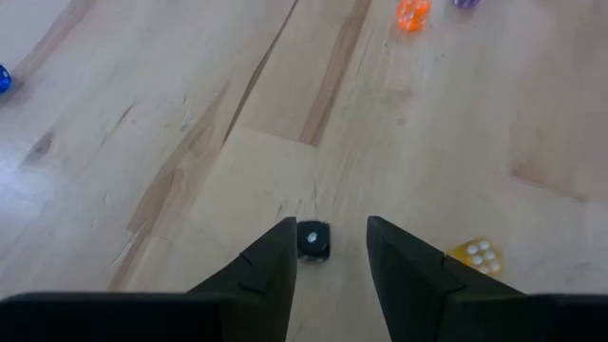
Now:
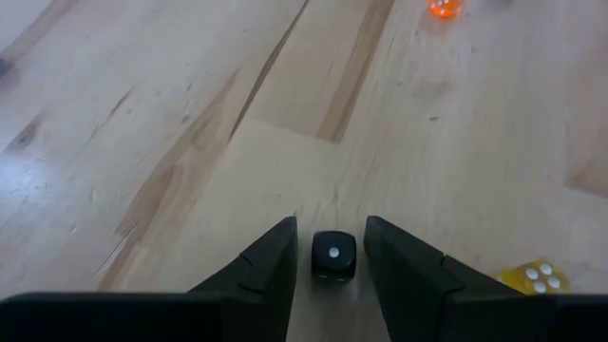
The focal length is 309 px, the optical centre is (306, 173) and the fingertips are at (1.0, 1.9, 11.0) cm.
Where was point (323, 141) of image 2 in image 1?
[304, 144]
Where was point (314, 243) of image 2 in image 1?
[298, 233]
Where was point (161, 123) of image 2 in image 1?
[161, 132]
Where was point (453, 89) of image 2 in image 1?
[417, 95]
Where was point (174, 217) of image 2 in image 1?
[177, 213]
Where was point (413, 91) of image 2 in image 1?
[382, 98]
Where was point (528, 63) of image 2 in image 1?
[482, 70]
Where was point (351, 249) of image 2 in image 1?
[326, 235]
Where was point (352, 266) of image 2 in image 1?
[326, 249]
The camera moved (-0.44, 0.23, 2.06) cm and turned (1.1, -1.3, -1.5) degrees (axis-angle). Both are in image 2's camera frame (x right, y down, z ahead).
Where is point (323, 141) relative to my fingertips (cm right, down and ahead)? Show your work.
Match in image 1: (304, 144)
Lens distortion: small
Corrected for the turn = (304, 144) rotated by (-1.1, 1.3, 1.5) degrees = (312, 150)
Parallax in x = 312 - 323 = -11 px
Pixels from centre = 312 - 306 = 6 px
Depth = (focal length × move right - pixels from centre × move ahead) / parallax = (309 × (-0.44) - 6 × 2.06) / (-11) = (-135.96 - 12.36) / (-11) = -148.32 / (-11) = 13.5 cm
Right of the camera = (x - centre x) × depth / focal length = (323 - 306) × 13.5 / 309 = 0.7 cm
Down from the camera = (y - centre y) × depth / focal length = (141 - 173) × 13.5 / 309 = -1.4 cm
From the fingertips = (right, down, depth) - fingertips = (0.7, -1.4, 13.5) - (1.0, 1.9, 11.0) = (-0.3, -3.3, 2.5) cm
Between the fingers? no
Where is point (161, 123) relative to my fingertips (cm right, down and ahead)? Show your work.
Match in image 1: (161, 132)
Lens distortion: small
Corrected for the turn = (161, 132) rotated by (-1.1, 1.3, 1.5) degrees = (171, 135)
Parallax in y = 135 - 123 = 12 px
Pixels from centre = 135 - 173 = -38 px
Depth = (focal length × move down - pixels from centre × move ahead) / parallax = (309 × 0.23 - (-38) × 2.06) / 12 = (71.07 - (-78.28)) / 12 = 149.35 / 12 = 12.4 cm
Right of the camera = (x - centre x) × depth / focal length = (161 - 306) × 12.4 / 309 = -5.8 cm
Down from the camera = (y - centre y) × depth / focal length = (123 - 173) × 12.4 / 309 = -2.0 cm
From the fingertips = (right, down, depth) - fingertips = (-5.8, -2.0, 12.4) - (1.0, 1.9, 11.0) = (-6.8, -3.9, 1.4) cm
Between the fingers? no
